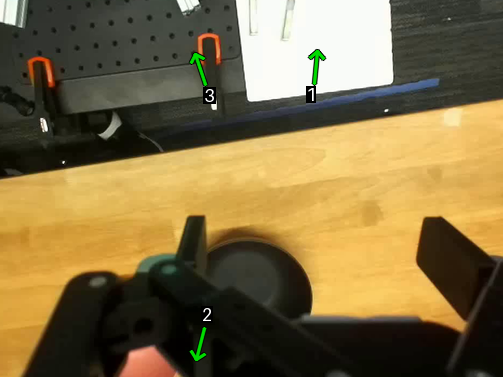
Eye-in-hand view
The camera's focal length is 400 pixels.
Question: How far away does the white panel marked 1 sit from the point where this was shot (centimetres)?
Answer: 53.4

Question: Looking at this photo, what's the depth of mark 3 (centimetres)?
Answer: 52.8

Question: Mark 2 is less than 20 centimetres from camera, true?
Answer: Yes

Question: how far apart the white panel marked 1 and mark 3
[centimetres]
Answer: 16.4

